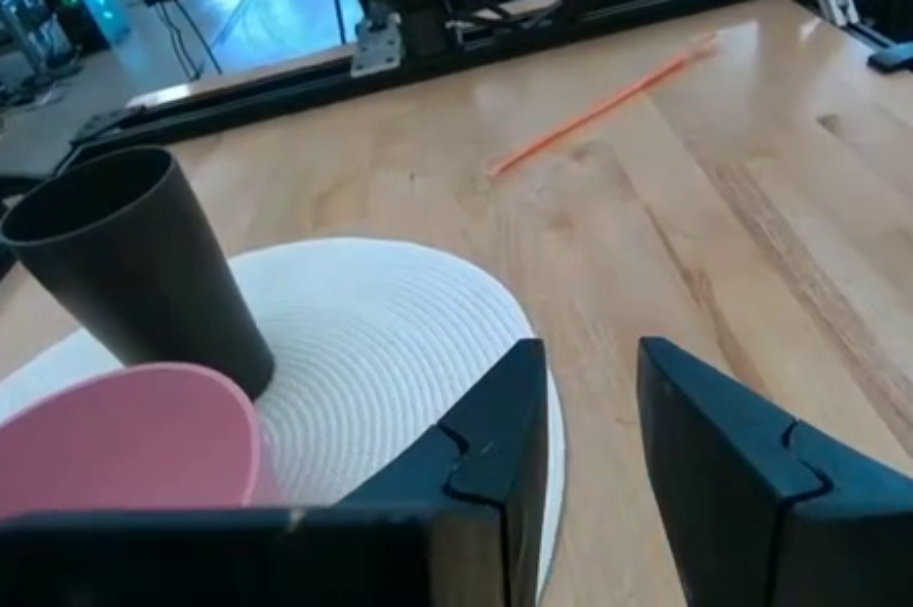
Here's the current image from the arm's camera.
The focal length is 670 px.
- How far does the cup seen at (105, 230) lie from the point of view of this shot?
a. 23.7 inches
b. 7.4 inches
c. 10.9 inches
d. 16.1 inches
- c. 10.9 inches
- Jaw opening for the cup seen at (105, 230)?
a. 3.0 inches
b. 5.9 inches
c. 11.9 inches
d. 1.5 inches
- a. 3.0 inches
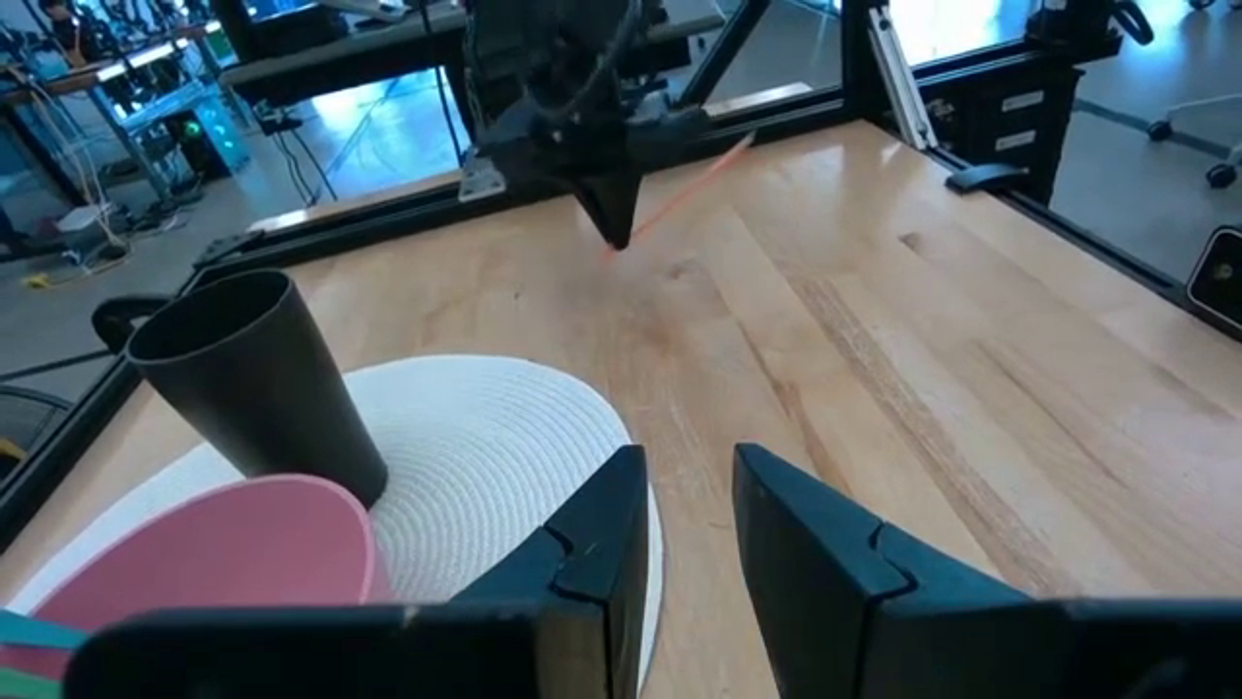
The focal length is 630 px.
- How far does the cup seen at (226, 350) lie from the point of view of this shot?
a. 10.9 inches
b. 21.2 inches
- a. 10.9 inches
